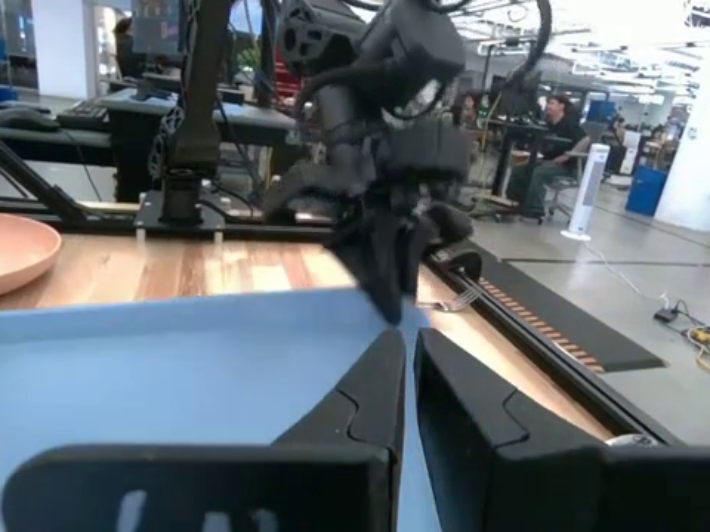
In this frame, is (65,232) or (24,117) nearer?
(65,232)

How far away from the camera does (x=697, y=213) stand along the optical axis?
495.7 cm

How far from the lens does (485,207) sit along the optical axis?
5257 millimetres

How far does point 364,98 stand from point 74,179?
0.975 metres

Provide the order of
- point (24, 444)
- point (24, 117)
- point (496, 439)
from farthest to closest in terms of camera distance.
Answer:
point (24, 117) → point (24, 444) → point (496, 439)

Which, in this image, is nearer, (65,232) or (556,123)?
(65,232)

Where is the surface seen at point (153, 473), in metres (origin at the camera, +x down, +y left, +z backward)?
(0.015, 0.015, -0.035)

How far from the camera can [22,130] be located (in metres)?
1.045

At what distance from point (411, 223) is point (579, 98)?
5574mm

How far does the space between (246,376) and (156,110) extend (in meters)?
0.881

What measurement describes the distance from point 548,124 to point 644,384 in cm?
344.9

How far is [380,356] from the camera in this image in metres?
0.088

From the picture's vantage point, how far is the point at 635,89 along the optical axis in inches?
208.32

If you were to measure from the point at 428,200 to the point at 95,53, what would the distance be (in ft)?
17.336

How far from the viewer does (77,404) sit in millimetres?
339

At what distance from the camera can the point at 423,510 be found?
0.961 ft

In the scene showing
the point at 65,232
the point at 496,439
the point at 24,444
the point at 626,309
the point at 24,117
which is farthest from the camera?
the point at 626,309

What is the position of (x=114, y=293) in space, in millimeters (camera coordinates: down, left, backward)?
(30, 261, -522)

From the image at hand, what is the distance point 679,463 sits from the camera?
0.035 metres

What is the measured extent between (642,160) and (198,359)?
6.247 meters

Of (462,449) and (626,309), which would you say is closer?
(462,449)

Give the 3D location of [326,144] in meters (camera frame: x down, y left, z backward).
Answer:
(-0.095, 0.022, -0.377)

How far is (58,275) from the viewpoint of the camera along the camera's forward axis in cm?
54.3
